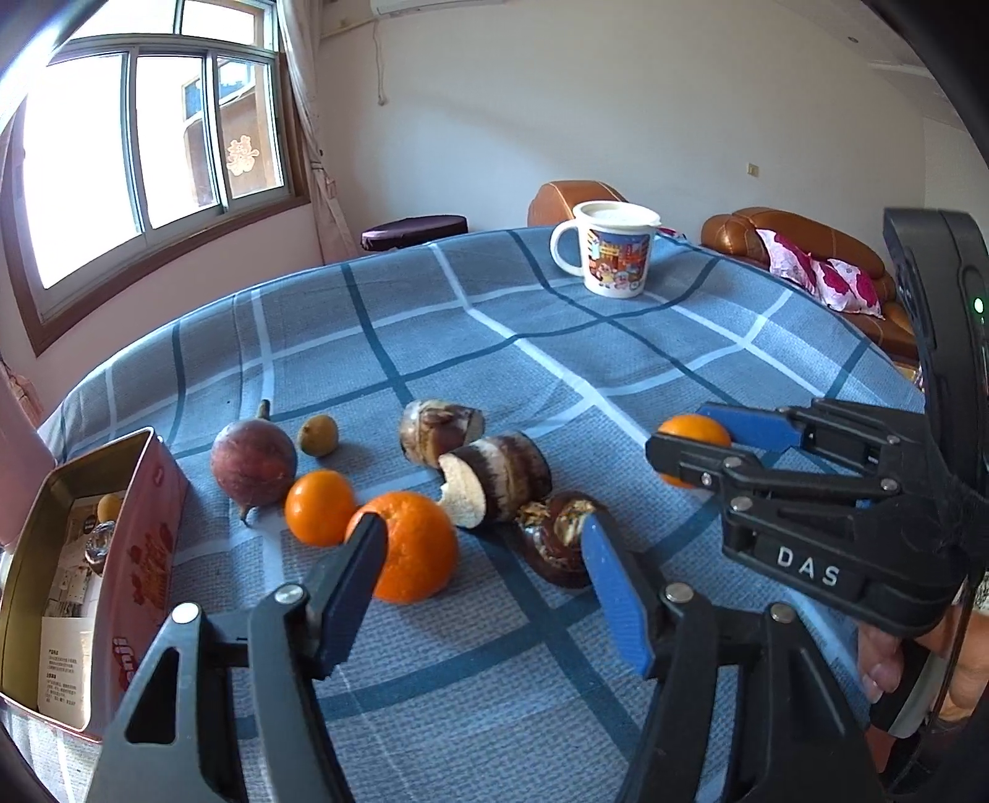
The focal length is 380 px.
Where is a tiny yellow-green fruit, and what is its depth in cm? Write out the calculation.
Position in the image: (319, 433)
Edge pixels: (318, 414), (318, 458)
Size in the image = 458 − 414 = 44 px
True size ≈ 2.6 cm
Distance from the camera = focal length × true size ÷ size in the image = 380 × 2.6 ÷ 44 = 22.5 cm
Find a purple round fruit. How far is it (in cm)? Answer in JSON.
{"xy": [253, 459], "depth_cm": 16.2}
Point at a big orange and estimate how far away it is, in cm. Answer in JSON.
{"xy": [411, 546], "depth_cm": 13.0}
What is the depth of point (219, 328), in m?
0.313
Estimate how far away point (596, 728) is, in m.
0.096
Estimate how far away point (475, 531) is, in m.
0.172
